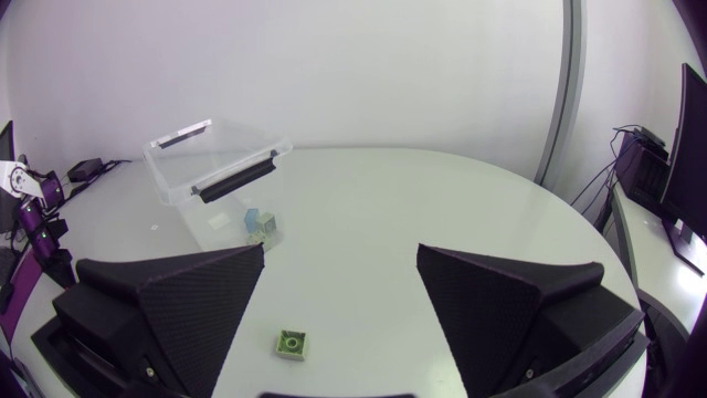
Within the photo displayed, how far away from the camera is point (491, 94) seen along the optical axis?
0.659m

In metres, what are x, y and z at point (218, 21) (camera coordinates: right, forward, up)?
(-0.364, 0.547, 0.478)

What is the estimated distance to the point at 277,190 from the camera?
36.1 centimetres

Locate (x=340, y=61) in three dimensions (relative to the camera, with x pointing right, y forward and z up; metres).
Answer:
(-0.007, 0.630, 0.342)

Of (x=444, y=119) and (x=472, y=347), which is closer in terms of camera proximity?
(x=472, y=347)

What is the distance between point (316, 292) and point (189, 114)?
2.347 ft

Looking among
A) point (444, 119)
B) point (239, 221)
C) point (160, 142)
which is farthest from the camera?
point (444, 119)

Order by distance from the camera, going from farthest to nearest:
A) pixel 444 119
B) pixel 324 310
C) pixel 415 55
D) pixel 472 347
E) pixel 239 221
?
1. pixel 444 119
2. pixel 415 55
3. pixel 239 221
4. pixel 324 310
5. pixel 472 347

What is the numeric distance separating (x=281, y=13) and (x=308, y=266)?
0.631 meters

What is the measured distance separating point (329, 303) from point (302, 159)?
451mm

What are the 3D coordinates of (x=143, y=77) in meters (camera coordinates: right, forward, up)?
(-0.705, 0.612, 0.381)

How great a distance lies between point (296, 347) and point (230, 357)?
91mm

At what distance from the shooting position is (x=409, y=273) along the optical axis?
35.1cm

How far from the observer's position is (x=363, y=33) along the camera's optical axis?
1.924 ft

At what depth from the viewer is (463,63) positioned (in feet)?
2.020

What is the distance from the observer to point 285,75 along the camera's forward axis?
0.651 m

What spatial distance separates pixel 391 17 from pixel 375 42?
0.293 feet

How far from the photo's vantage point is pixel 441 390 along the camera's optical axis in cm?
19.5

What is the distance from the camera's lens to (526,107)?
66.9cm

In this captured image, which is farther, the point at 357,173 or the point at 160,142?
the point at 357,173

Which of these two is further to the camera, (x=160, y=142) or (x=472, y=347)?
(x=160, y=142)

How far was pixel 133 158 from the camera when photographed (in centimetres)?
77.9

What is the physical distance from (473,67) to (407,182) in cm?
42.4
